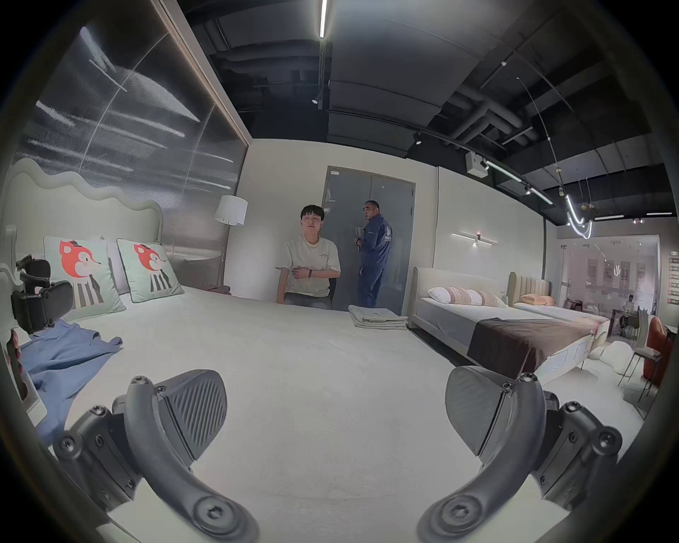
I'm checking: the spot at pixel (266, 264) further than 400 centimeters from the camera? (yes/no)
no

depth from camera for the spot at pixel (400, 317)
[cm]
The depth is 108.2 centimeters.

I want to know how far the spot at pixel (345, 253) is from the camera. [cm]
About 288.7 centimeters from the camera.

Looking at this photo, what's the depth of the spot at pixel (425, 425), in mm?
It's 322 millimeters away.

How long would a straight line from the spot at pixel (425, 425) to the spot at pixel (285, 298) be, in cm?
I get 133.0 centimeters.

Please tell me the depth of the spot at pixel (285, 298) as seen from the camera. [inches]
Roughly 59.1 inches.

